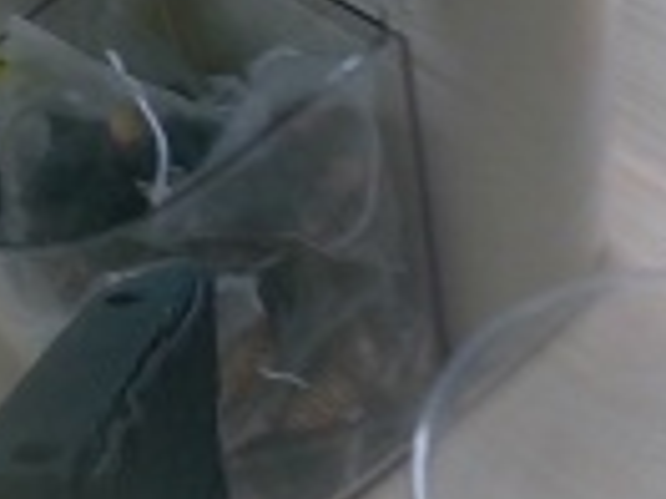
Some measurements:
**Is the point at column 325, row 355 less than 7 in away from where the picture was taken? True or false?**
false

**If I'm looking through this camera, how far away is the point at column 456, row 234? Round it. Tell me briefly.**
The depth is 9 in.

**Please identify which of the point at column 607, row 264 and the point at column 370, row 315 is nearest the camera. Tell me briefly.**
The point at column 370, row 315, I think.

**am i right that the point at column 194, row 22 is further from camera than the point at column 325, row 269
True or false?**
true

**What is the distance between the camera and the point at column 643, row 365? Round it. Tell me briefly.**
Roughly 7 in.

**The point at column 325, row 355 from the point at column 643, row 365, distance? Round it. Tell me briefly.**
It's about 3 in.

